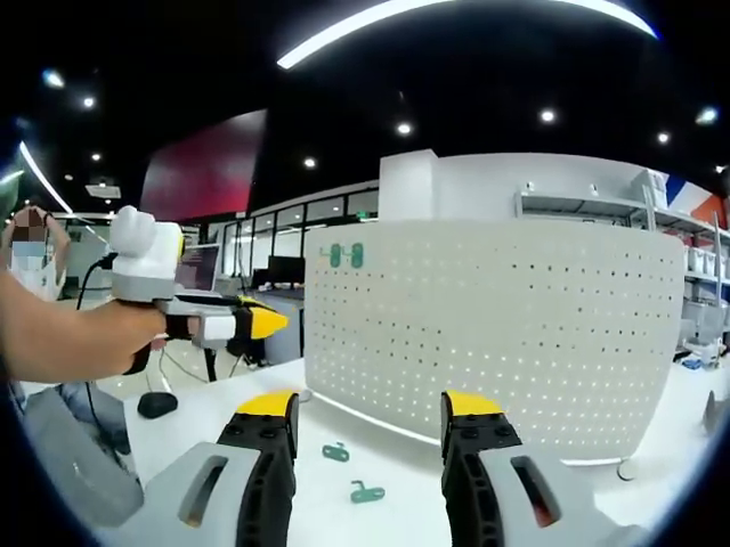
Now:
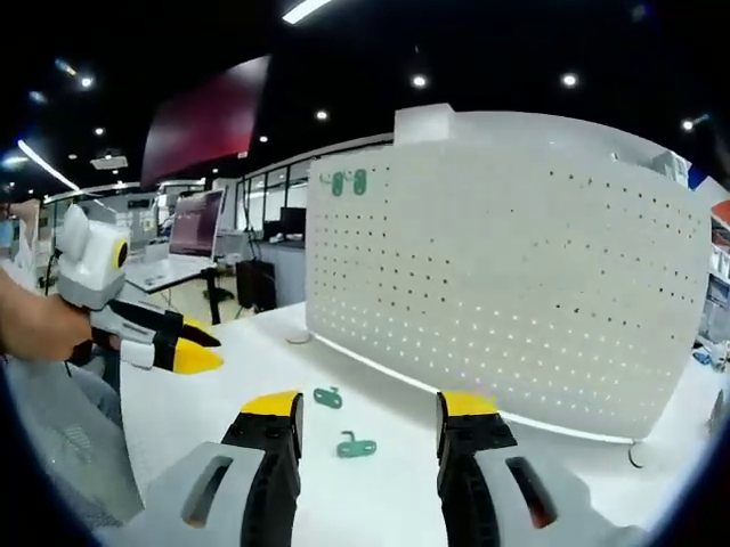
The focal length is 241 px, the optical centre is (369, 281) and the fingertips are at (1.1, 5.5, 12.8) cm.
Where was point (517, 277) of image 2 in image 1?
[503, 330]
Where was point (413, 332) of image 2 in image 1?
[409, 391]
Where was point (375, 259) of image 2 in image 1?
[373, 327]
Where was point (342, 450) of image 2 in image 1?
[352, 497]
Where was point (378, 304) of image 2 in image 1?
[376, 367]
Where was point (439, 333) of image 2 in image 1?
[434, 383]
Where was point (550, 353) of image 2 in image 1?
[537, 386]
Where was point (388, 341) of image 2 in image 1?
[386, 400]
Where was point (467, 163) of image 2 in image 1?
[457, 240]
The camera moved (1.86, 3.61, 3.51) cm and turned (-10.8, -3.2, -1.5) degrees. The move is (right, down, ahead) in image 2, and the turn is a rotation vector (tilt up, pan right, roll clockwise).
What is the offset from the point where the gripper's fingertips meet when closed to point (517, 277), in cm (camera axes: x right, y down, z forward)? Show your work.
Same point in image 1: (503, 330)
Lens distortion: too large to triangulate
Depth by eye ~ 24.8 cm
Right of the camera ~ 17.6 cm
Down from the camera ~ -0.5 cm
Offset = (right, down, depth) - fingertips = (17.6, -0.5, 24.8) - (1.1, 5.5, 12.8) = (16.5, -6.0, 12.0) cm
Between the fingers? no
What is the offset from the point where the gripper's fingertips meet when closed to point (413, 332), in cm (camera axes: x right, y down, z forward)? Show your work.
Same point in image 1: (409, 391)
Lens distortion: too large to triangulate
Depth by eye ~ 35.0 cm
Right of the camera ~ 6.6 cm
Down from the camera ~ 7.5 cm
Offset = (right, down, depth) - fingertips = (6.6, 7.5, 35.0) - (1.1, 5.5, 12.8) = (5.5, 2.0, 22.2) cm
Between the fingers? no
